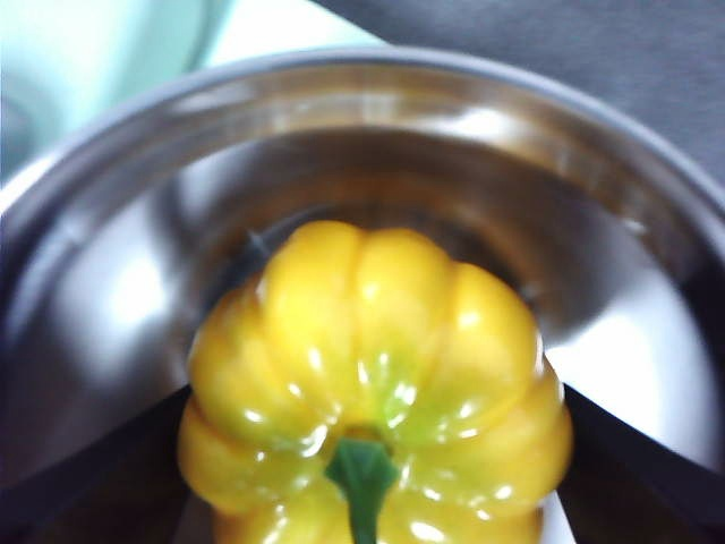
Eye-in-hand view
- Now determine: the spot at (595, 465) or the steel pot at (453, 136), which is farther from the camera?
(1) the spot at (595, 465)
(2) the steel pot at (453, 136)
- (2) the steel pot at (453, 136)
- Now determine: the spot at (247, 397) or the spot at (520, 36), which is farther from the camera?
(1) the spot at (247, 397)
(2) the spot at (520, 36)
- (2) the spot at (520, 36)
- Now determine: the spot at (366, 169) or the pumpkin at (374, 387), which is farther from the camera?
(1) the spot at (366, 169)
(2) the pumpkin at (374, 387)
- (1) the spot at (366, 169)
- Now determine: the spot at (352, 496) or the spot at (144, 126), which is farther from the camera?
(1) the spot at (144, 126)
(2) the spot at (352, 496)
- (1) the spot at (144, 126)
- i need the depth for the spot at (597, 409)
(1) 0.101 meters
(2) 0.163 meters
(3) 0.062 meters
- (1) 0.101 meters
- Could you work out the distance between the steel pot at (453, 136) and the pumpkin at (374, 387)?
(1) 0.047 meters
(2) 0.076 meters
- (2) 0.076 meters
